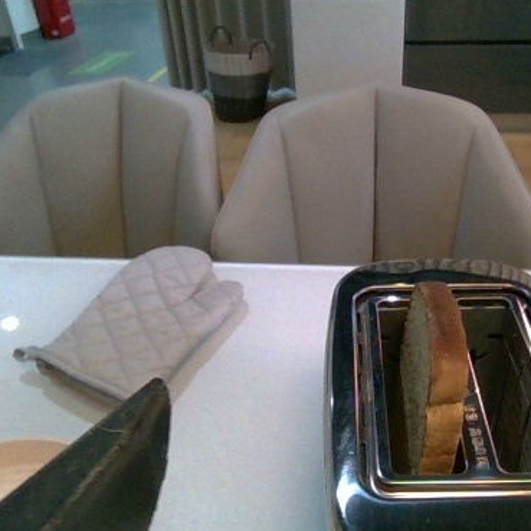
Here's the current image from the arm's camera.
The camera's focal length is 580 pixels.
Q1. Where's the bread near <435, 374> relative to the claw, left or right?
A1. right

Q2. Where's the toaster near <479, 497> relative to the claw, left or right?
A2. right

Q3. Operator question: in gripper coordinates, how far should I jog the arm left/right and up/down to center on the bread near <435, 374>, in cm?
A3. right by 4 centimetres / down by 12 centimetres

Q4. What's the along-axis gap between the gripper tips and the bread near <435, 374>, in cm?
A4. 15 centimetres

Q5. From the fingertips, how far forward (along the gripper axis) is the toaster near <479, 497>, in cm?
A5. 10 centimetres

